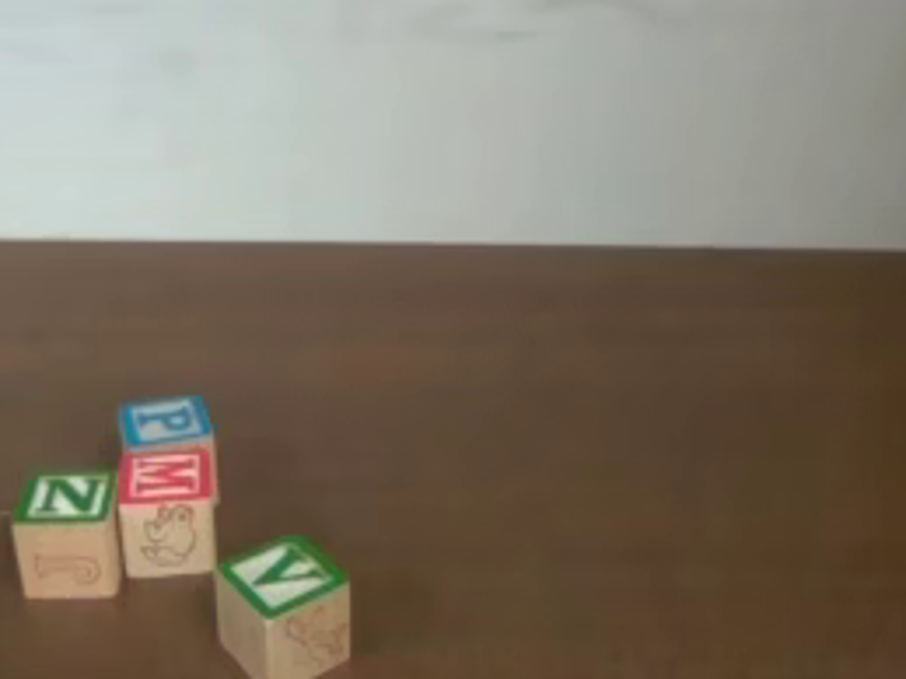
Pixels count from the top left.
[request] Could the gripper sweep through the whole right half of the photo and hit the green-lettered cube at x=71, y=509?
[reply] no
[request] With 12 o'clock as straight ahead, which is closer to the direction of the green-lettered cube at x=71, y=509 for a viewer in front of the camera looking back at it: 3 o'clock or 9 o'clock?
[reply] 3 o'clock
